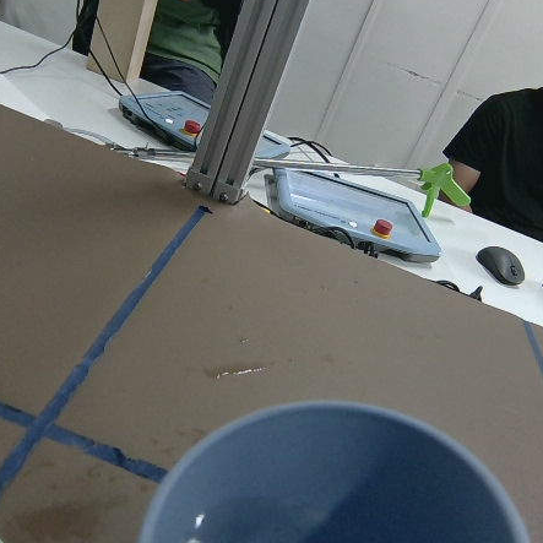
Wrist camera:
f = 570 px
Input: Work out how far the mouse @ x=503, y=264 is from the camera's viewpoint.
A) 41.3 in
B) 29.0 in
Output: A)
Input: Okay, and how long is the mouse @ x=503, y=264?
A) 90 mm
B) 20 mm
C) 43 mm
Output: A)
